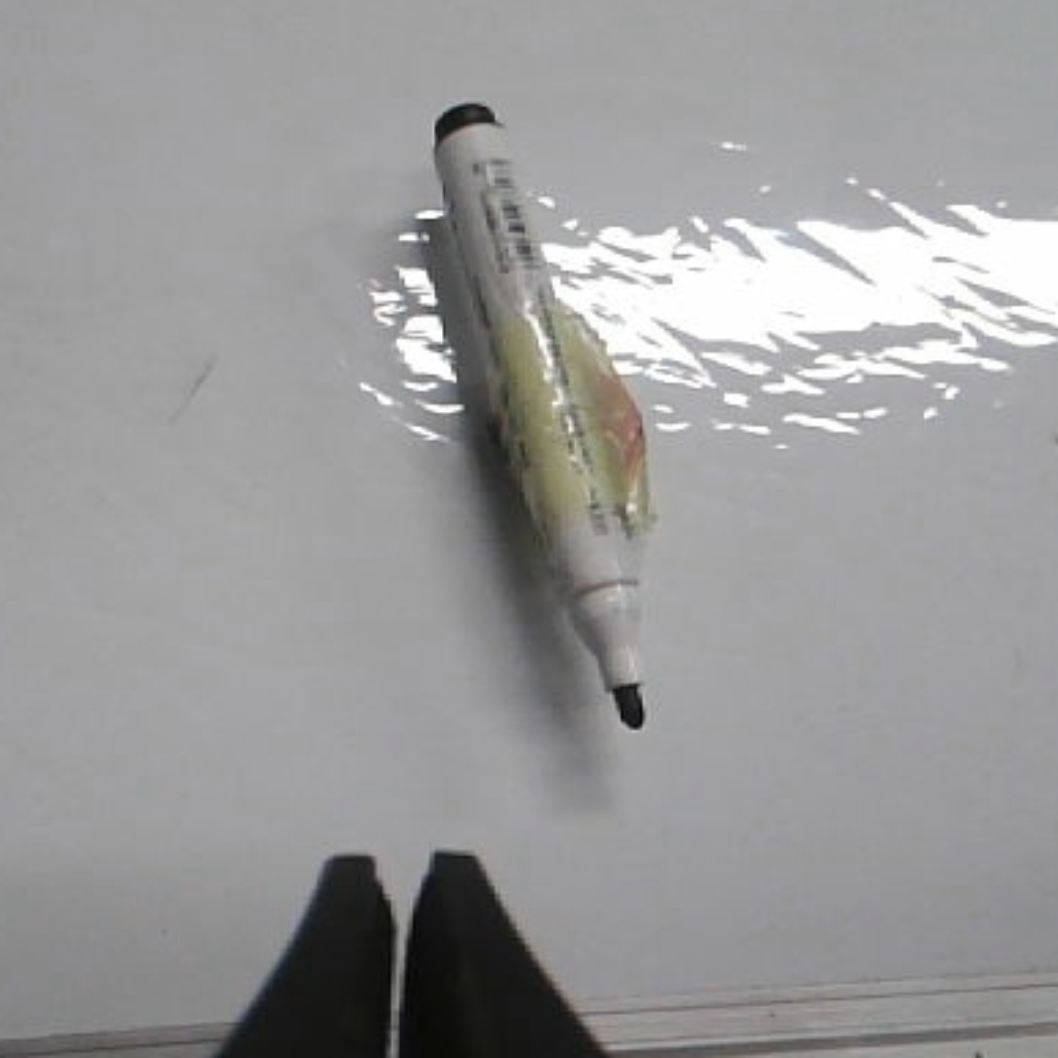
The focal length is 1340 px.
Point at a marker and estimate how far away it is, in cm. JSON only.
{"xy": [572, 433], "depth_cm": 25.0}
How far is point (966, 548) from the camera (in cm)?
27.2
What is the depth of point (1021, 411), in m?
0.282
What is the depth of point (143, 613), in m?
0.263
